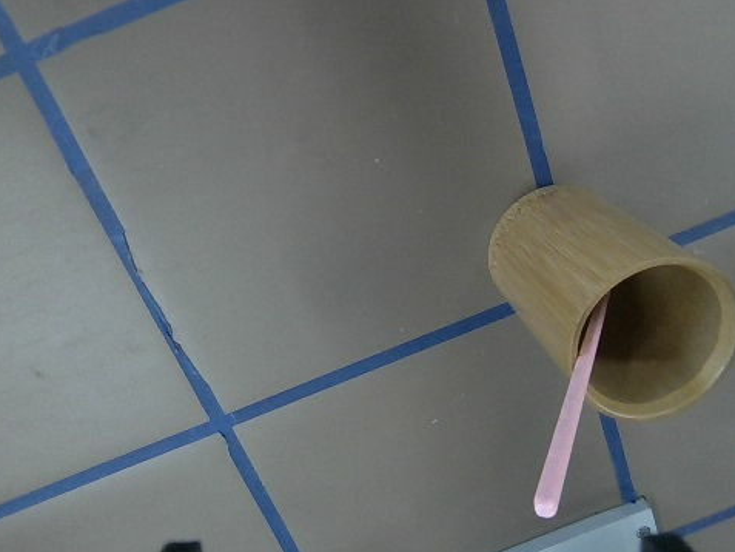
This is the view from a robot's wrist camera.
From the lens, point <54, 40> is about 14.2 inches away.
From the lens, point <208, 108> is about 15.1 inches away.
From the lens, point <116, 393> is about 17.3 inches away.
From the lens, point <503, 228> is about 16.6 inches away.
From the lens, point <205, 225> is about 16.0 inches away.
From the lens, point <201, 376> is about 17.4 inches away.
